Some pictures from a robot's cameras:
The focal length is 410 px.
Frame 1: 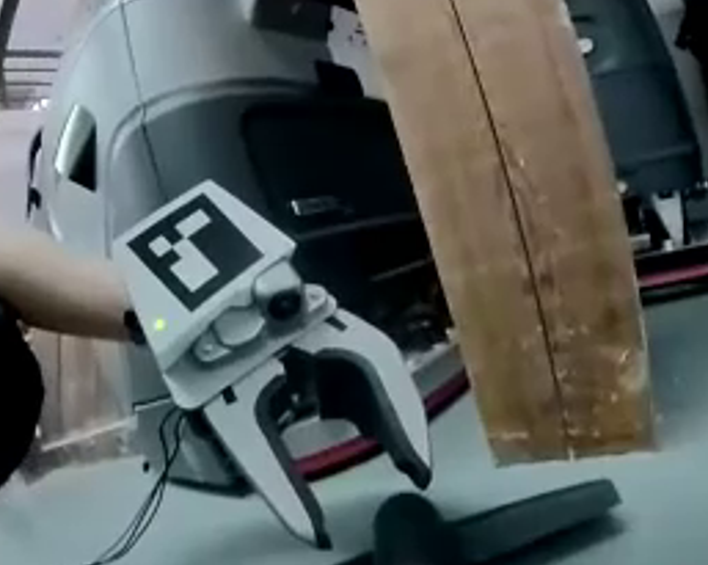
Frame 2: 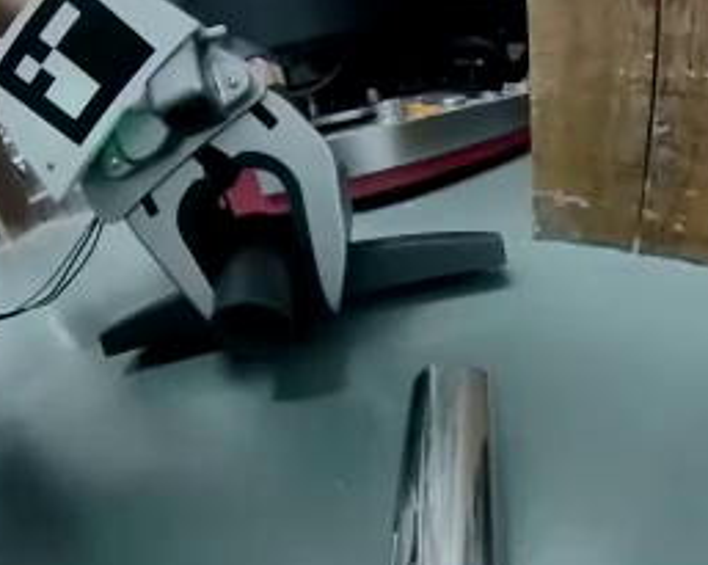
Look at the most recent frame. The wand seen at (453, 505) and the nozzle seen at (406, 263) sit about 0.167 meters from each other.
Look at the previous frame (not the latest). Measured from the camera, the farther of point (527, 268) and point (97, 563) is point (97, 563).
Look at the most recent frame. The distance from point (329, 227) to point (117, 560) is 0.182 meters.
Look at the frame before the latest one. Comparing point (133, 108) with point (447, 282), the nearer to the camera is point (447, 282).
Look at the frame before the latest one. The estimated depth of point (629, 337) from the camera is 0.274 meters.
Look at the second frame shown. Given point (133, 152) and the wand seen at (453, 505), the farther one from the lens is point (133, 152).
